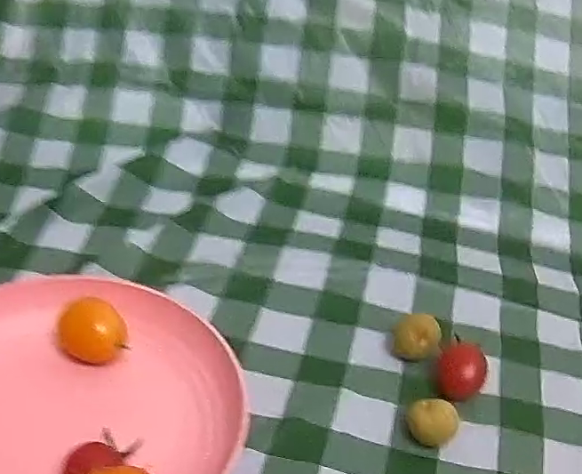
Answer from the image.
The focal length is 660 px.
> Is the point at <267, 263> nearer to the camera than the point at <67, 128>, or the other way round?
Going with the point at <267, 263>.
> does the point at <354, 187> exceed 40 centimetres in distance from the camera
Yep.
> At what distance from the camera does the point at <221, 389> appear?
I'd say 33.9 centimetres.
> Determine the distance from the point at <507, 159> to the point at <338, 453>.
That's roughly 32.5 centimetres.
> Which sits closer to the camera, the point at <338, 453> or the point at <72, 184>, in this frame?
It's the point at <338, 453>.
> From the viewpoint of this shot, is the point at <507, 159> under 30 centimetres away?
Nope.
